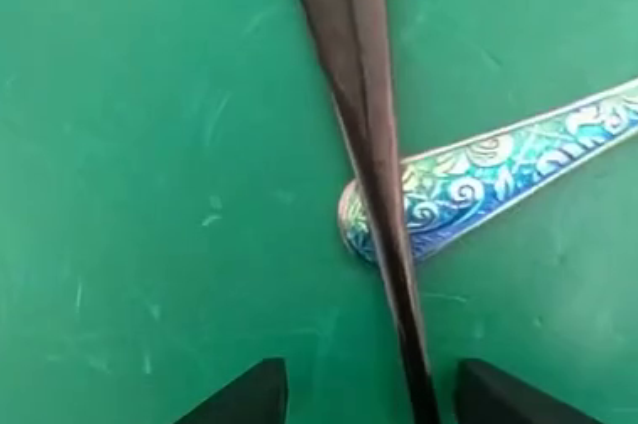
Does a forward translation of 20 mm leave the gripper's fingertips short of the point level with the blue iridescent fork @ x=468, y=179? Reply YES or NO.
NO

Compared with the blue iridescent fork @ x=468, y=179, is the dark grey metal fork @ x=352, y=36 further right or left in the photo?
Left

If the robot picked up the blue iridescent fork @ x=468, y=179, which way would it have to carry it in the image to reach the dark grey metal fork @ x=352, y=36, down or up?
Up

